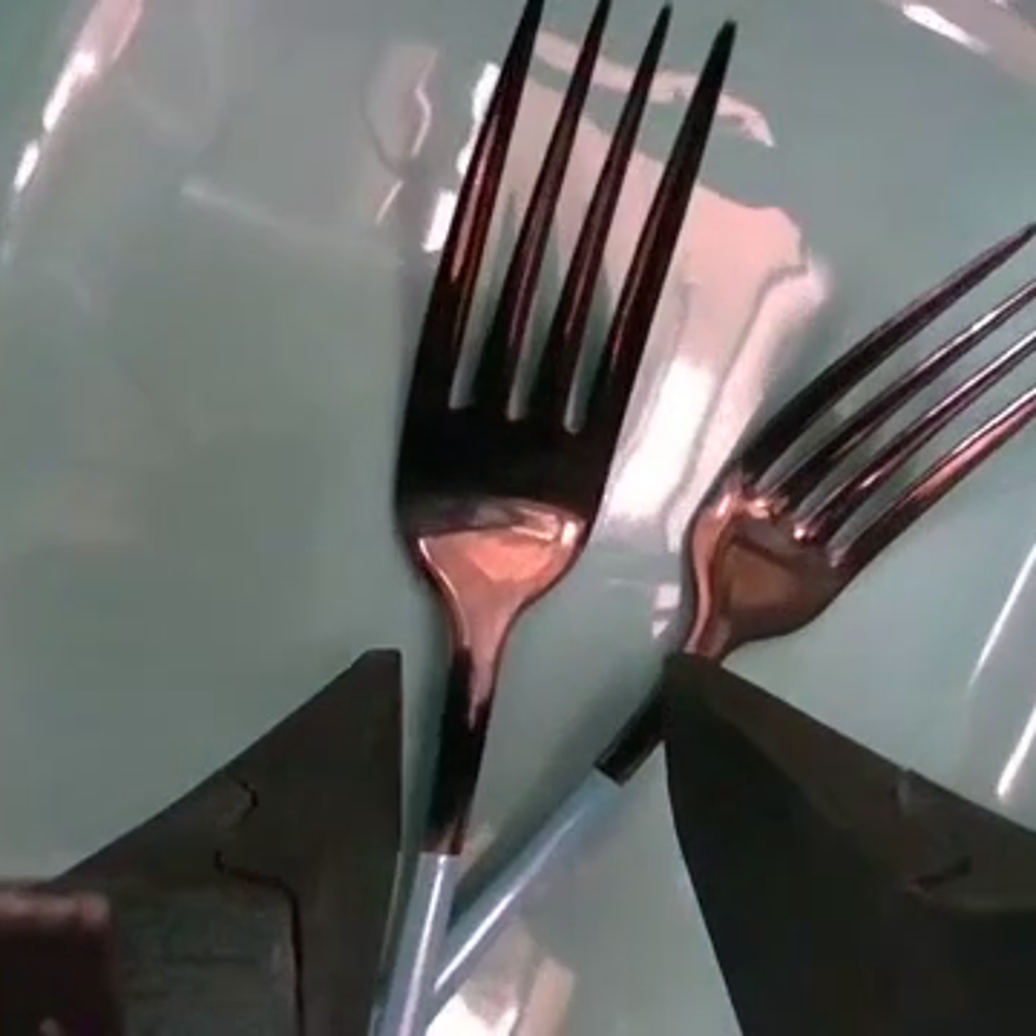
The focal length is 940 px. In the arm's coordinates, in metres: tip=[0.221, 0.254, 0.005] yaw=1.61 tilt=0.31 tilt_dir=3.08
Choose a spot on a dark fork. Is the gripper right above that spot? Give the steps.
Dark fork: at (505, 456)
Where the gripper would land: (532, 679)
Offset right in the image ≈ -0.004 m
Offset up in the image ≈ 0.027 m
Image right, in the arm's axes = (cos(yaw), sin(yaw)) = (cos(1.61), sin(1.61)) = (-0.039, 0.999)
Image up, in the arm's axes = (-sin(yaw), cos(yaw)) = (-0.999, -0.039)
Move = offset right * image right + offset up * image up = -0.004 * (-0.039, 0.999) + 0.027 * (-0.999, -0.039) = (-0.027, -0.005) m
Target = tip + move = (0.221, 0.254) + (-0.027, -0.005) = (0.194, 0.249) m
Distance to move = sqrt((-0.027)^2 + (-0.005)^2) = 0.027 m
Lined up (within 0.02 m)? 0.027 >= 0.02, so no
